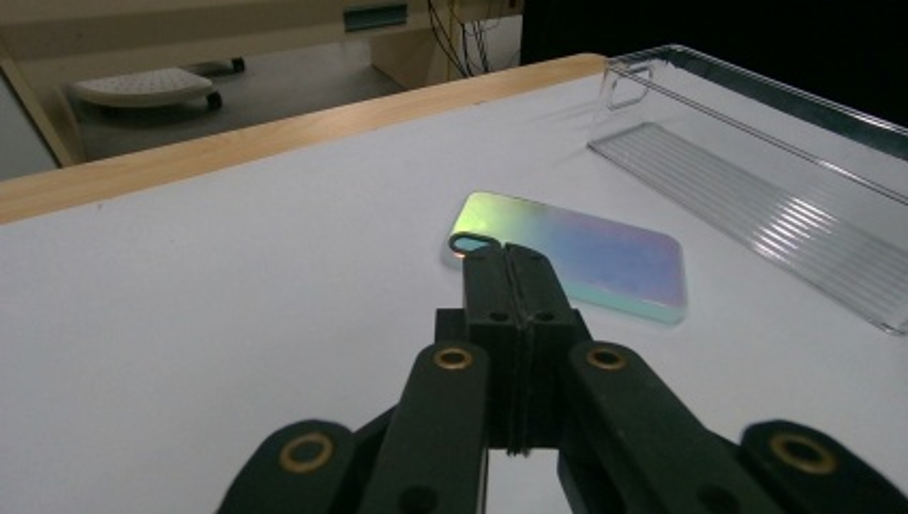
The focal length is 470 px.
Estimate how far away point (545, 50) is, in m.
1.456
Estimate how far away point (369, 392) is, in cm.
22.0
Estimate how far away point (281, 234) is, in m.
0.299
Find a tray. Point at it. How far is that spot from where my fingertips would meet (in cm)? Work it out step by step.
Where the fingertips would meet: pixel (494, 287), depth ≈ 11.4 cm
Tray: pixel (769, 159), depth ≈ 40.1 cm
Ahead = object depth - fingertip depth = 40.1 - 11.4 = 28.7 cm
Right of the fingertips ≈ 26.4 cm
Down from the fingertips ≈ -9.2 cm
Total distance = √(ahead² + right² + down²) = √(28.7² + 26.4² + (-9.2)²) = 40.1 cm
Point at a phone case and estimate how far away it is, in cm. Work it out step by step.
Location: (615, 262)
Opposite edges: (457, 222), (684, 284)
Size in the image = √((684 - 457)² + (284 - 222)²) = 235 px
Real size ≈ 14.4 cm
Depth = focal length · real size / size in the image = 470 · 14.4 / 235 = 28.8 cm
